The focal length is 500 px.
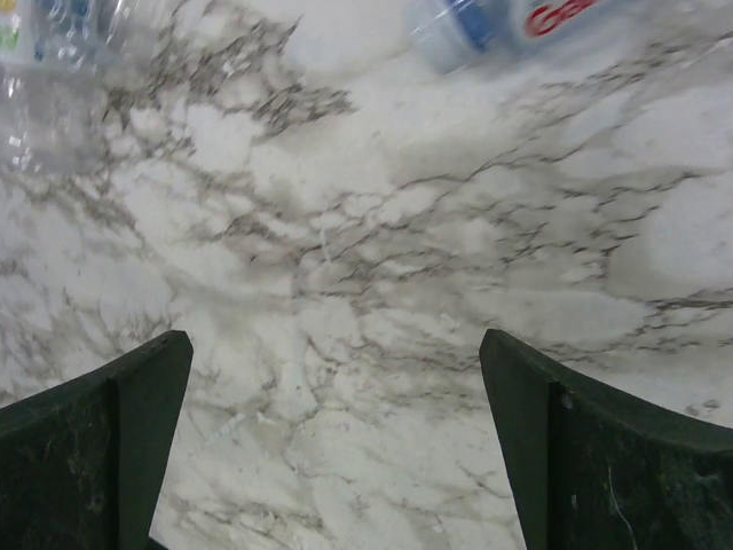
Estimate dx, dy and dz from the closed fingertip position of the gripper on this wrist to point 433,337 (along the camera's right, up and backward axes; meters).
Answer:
(0.044, -0.013, -0.107)

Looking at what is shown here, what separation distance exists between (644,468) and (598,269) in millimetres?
155

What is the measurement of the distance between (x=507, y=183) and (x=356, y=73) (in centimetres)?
9.4

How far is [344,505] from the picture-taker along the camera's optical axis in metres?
0.31

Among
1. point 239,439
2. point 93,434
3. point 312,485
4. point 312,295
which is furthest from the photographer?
point 239,439

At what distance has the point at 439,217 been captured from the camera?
0.24 m

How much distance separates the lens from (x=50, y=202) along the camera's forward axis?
41.9cm

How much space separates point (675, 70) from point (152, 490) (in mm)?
218

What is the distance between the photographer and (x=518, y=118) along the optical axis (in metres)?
0.21

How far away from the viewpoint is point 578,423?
0.289 ft

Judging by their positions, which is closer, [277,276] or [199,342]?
[277,276]

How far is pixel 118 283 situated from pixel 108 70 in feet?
0.52

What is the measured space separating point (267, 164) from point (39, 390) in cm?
40.4

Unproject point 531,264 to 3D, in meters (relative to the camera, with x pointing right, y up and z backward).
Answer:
(0.073, 0.005, -0.222)

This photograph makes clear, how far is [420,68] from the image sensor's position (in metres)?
0.23

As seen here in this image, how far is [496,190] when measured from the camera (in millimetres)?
224

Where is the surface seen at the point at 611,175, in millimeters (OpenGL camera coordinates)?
(97, 40, -200)

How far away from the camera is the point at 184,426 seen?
38.5 cm

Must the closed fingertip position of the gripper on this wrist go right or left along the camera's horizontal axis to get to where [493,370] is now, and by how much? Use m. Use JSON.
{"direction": "right", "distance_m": 0.046}

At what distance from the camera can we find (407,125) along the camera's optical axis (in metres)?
0.24

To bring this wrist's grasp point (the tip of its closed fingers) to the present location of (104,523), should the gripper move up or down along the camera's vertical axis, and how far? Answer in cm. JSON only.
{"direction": "down", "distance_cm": 3.0}

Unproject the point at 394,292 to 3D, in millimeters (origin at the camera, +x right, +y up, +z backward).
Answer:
(14, -9, -262)

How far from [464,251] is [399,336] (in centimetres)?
6.0

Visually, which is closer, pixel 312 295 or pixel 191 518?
pixel 312 295

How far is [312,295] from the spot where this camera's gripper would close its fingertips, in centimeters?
14.4

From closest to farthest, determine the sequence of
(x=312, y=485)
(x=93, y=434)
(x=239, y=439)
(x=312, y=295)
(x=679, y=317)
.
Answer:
(x=93, y=434), (x=679, y=317), (x=312, y=295), (x=312, y=485), (x=239, y=439)
